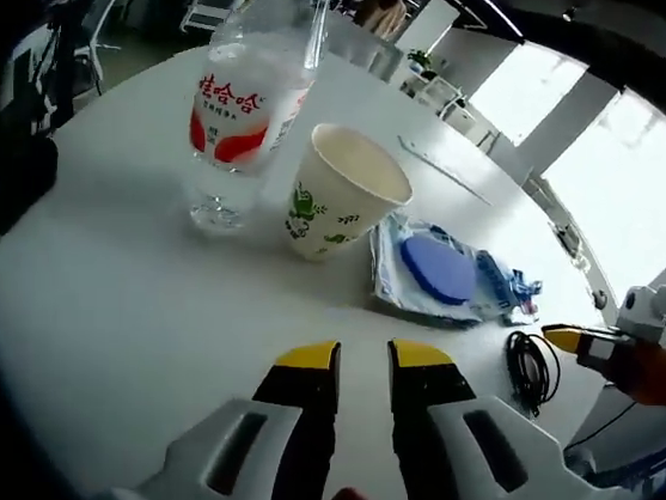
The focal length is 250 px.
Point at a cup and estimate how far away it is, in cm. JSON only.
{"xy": [350, 182], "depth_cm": 12.6}
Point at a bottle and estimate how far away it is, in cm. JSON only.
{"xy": [266, 50], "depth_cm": 7.6}
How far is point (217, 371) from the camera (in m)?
0.101
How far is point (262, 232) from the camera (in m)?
0.174
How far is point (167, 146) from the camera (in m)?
0.161
